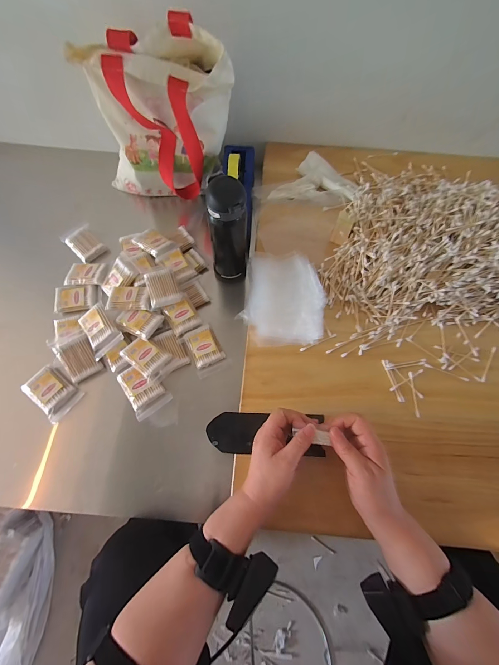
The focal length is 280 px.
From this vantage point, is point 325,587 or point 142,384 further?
point 325,587

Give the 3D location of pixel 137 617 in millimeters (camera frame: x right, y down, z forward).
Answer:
(-115, 292, 283)

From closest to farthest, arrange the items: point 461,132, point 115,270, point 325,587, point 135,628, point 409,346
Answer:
point 135,628 → point 409,346 → point 115,270 → point 461,132 → point 325,587

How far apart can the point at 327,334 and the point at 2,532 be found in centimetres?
93.2

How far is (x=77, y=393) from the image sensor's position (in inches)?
19.35

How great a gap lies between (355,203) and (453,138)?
38.4 centimetres

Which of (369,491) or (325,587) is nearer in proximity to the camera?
(369,491)

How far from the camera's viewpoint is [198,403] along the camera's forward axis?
1.646 feet

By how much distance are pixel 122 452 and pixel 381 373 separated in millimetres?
454

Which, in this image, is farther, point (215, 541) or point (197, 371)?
point (197, 371)

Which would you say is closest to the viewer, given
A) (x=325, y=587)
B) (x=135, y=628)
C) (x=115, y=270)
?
(x=135, y=628)

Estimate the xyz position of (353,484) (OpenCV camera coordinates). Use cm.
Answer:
(12.4, 18.0, 32.9)

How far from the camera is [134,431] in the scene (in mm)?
471

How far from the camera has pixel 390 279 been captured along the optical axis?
0.495m

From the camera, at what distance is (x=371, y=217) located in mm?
520

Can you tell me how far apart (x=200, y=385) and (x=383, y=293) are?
375mm

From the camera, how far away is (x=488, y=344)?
476 millimetres

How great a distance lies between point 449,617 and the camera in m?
0.282

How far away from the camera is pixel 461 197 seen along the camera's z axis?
0.485m

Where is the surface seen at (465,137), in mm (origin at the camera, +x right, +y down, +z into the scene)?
(513, -464, 657)

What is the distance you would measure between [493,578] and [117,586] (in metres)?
0.498

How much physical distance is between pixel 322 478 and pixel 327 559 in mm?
555

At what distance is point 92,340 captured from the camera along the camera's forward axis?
50.0cm
